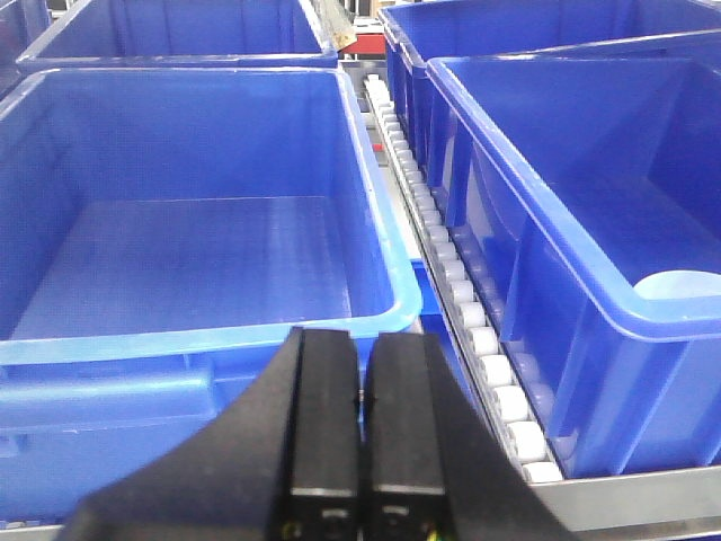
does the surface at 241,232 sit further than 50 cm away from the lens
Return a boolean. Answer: true
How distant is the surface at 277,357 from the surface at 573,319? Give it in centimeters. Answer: 29.2
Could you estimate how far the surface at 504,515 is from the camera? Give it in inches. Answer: 2.9
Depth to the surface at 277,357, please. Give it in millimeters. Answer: 110
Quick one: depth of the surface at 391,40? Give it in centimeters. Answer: 83.5
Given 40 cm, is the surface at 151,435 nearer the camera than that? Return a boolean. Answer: true
